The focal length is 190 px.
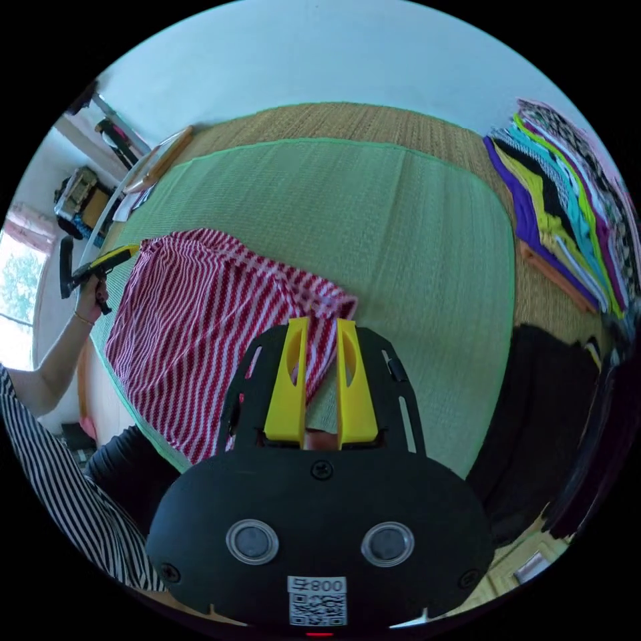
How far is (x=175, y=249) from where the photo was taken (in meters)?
0.322

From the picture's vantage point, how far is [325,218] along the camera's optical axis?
0.289 meters

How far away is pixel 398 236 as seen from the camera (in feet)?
0.847

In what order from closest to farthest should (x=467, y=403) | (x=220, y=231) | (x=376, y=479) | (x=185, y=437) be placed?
1. (x=376, y=479)
2. (x=467, y=403)
3. (x=185, y=437)
4. (x=220, y=231)

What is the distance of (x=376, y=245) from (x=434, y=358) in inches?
7.20

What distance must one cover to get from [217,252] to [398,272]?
316 millimetres

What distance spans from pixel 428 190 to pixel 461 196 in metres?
0.073

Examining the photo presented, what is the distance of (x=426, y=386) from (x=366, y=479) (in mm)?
221

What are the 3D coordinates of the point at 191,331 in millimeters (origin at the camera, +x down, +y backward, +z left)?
(13, -283, 230)

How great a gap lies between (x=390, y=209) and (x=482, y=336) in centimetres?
24.7

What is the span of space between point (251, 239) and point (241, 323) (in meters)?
0.162

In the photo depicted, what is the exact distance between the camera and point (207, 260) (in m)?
0.300

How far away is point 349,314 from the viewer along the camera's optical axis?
0.244 meters

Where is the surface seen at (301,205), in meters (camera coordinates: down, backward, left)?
(-0.218, -0.304, 0.038)

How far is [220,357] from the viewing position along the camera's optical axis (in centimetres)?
26.9

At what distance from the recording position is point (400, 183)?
0.271 m

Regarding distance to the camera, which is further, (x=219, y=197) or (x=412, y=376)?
(x=219, y=197)

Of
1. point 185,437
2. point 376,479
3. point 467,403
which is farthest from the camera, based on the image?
point 185,437

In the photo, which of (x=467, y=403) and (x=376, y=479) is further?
(x=467, y=403)

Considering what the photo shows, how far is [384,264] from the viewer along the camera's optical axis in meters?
0.255

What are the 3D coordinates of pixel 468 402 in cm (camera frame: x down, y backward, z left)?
(11.2, -20.2, -20.8)

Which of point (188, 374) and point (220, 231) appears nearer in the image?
point (188, 374)

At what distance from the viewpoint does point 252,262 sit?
28.4cm
